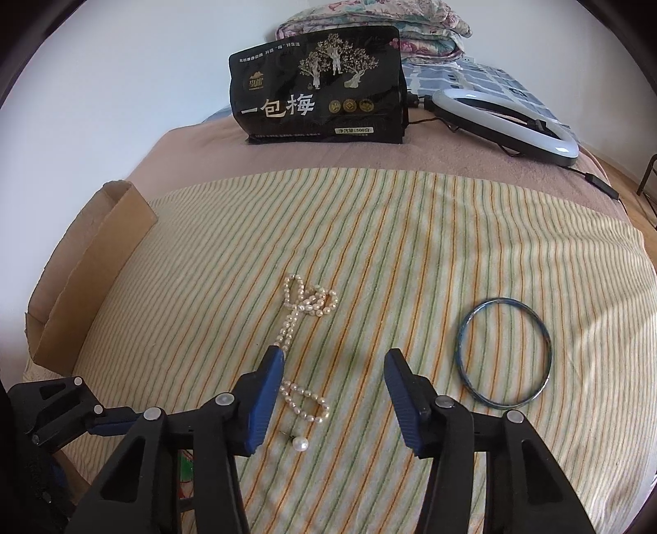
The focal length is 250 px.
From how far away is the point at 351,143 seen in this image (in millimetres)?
274

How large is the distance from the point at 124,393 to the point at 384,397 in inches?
8.20

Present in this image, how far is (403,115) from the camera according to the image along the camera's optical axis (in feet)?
0.76

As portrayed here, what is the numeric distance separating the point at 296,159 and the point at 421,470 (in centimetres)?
31.2

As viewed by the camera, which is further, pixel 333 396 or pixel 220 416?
pixel 333 396

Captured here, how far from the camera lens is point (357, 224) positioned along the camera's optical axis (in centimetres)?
19.1

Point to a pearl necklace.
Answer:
(306, 306)

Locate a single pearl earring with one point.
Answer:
(299, 444)

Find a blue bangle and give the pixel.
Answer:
(504, 353)

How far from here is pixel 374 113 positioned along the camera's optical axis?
0.772 ft

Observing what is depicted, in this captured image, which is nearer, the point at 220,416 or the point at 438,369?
the point at 220,416

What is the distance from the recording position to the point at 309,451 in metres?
0.12

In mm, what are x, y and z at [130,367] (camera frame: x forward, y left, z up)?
(160, 173, -70)

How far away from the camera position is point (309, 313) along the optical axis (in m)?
0.16

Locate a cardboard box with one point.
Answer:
[88,279]

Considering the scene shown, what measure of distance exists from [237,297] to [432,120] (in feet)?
1.13

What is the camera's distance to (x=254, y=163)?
0.939ft

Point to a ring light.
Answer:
(507, 125)

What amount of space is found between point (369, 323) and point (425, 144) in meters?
0.23

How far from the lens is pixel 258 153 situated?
0.992 feet

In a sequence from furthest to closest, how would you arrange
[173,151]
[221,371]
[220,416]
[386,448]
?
[173,151]
[221,371]
[386,448]
[220,416]

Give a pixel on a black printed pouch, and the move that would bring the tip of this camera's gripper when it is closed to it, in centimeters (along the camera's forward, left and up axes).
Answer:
[318, 103], offset (11.9, 1.5, 25.7)

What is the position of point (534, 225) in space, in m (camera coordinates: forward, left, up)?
(0.159, -0.173, 0.051)
